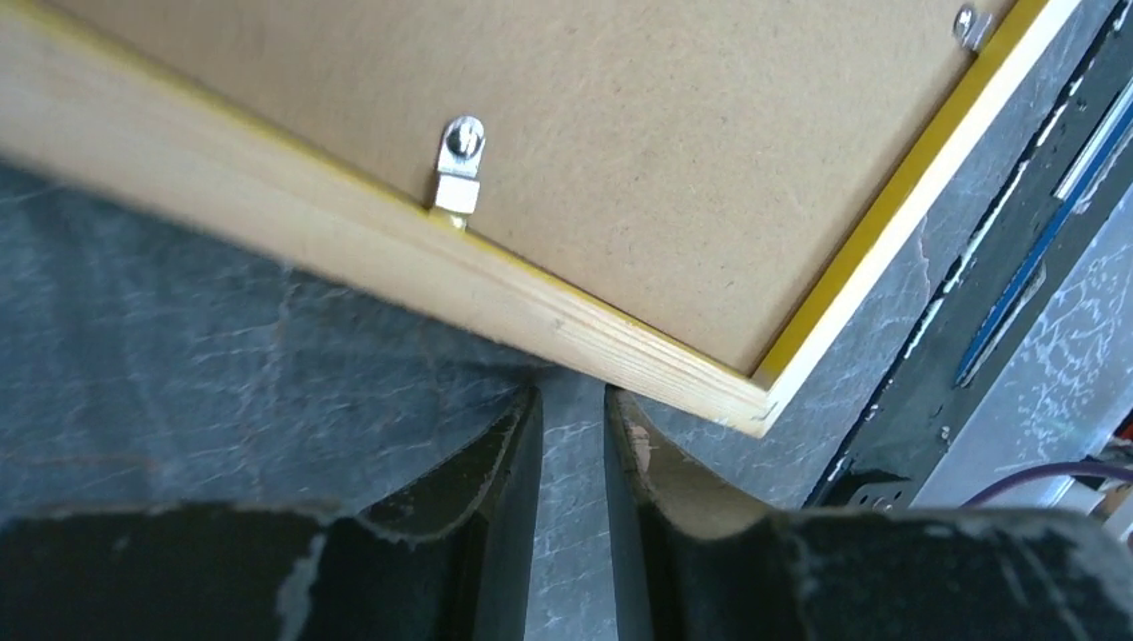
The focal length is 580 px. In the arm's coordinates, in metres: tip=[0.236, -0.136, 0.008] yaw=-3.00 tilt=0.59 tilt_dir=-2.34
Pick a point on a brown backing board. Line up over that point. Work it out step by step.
Brown backing board: at (702, 123)
Spot straight below the gripper: (557, 382)
Offset right in the image ≈ 0.035 m
Offset up in the image ≈ 0.064 m
Image right, in the arm's axes = (cos(yaw), sin(yaw)) = (cos(-3.00), sin(-3.00)) = (-0.990, -0.141)
Image up, in the arm's axes = (-sin(yaw), cos(yaw)) = (0.141, -0.990)
Move = offset right × image right + offset up × image up = 0.035 × (-0.990, -0.141) + 0.064 × (0.141, -0.990) = (-0.026, -0.068) m
Target = tip + move = (0.236, -0.136) + (-0.026, -0.068) = (0.210, -0.204) m
Distance to move = √((-0.026)² + (-0.068)²) = 0.073 m
Lined up to begin with (within 0.02 m)? 0.073 ≥ 0.02, so no
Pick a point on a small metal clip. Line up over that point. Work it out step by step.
Small metal clip: at (461, 140)
Spot straight below the gripper: (557, 382)
Offset right in the image ≈ -0.021 m
Offset up in the image ≈ 0.066 m
Image right, in the arm's axes = (cos(yaw), sin(yaw)) = (cos(-3.00), sin(-3.00)) = (-0.990, -0.141)
Image up, in the arm's axes = (-sin(yaw), cos(yaw)) = (0.141, -0.990)
Move = offset right × image right + offset up × image up = -0.021 × (-0.990, -0.141) + 0.066 × (0.141, -0.990) = (0.030, -0.062) m
Target = tip + move = (0.236, -0.136) + (0.030, -0.062) = (0.266, -0.198) m
Distance to move = √(0.030² + (-0.062)²) = 0.069 m
Lined up to begin with (within 0.02 m)? 0.069 ≥ 0.02, so no
